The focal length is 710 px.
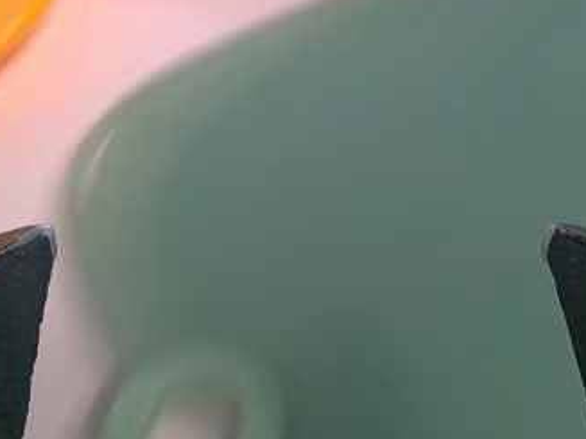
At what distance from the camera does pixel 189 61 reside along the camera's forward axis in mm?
227

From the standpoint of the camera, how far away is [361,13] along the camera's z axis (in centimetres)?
24.8

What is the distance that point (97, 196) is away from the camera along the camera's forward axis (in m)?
0.187

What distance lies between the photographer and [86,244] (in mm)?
176

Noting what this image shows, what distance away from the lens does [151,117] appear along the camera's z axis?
208 mm

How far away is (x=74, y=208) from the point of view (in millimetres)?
185

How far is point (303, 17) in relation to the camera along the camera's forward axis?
0.806ft

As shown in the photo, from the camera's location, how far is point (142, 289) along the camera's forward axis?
0.548ft

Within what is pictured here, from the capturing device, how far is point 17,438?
84 mm
